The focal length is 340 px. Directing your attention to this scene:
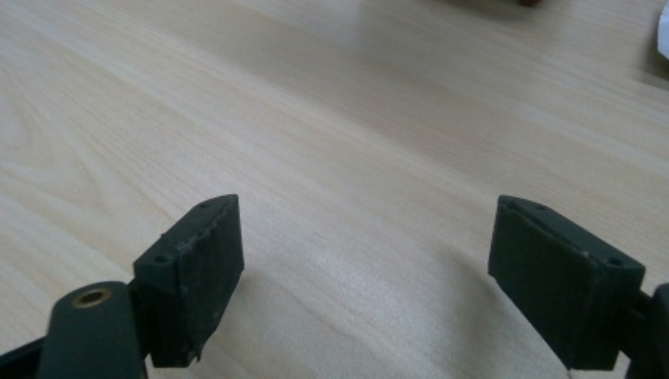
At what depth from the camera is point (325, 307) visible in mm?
102

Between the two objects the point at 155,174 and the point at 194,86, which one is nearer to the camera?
the point at 155,174

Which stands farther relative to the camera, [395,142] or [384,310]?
[395,142]

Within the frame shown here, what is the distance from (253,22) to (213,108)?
6.7 cm

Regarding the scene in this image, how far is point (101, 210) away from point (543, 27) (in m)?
0.230

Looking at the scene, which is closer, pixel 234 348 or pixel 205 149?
pixel 234 348

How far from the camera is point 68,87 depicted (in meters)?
0.153

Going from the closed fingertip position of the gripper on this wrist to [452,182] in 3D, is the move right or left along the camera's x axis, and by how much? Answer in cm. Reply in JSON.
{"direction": "right", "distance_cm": 3.5}

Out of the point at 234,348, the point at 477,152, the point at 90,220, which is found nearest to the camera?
the point at 234,348

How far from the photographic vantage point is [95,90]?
152mm

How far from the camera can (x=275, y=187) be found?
125 mm

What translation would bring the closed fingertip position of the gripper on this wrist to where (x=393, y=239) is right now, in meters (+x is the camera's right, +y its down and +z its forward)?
(0.011, 0.010, 0.003)

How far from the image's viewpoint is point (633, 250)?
11.4 cm

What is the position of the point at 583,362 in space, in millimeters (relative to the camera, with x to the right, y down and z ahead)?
(46, 32, 63)

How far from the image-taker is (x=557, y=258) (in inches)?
2.64

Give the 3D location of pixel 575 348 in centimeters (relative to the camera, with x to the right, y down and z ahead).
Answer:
(4.5, 2.9, 6.3)

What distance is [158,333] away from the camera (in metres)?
0.062

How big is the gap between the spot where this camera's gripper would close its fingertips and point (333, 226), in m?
0.012

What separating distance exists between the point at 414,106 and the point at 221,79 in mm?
88

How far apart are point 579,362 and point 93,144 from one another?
165mm

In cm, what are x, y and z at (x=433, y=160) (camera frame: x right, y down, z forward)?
(3.9, -1.1, 13.4)

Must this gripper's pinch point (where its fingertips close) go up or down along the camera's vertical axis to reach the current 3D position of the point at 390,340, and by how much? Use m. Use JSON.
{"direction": "down", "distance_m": 0.036}

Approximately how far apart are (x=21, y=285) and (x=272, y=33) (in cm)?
14.7

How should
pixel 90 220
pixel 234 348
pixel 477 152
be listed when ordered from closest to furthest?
pixel 234 348 → pixel 90 220 → pixel 477 152

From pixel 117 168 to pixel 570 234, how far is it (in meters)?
0.143

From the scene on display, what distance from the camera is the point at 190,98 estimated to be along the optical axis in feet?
0.493

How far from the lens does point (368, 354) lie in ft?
0.313
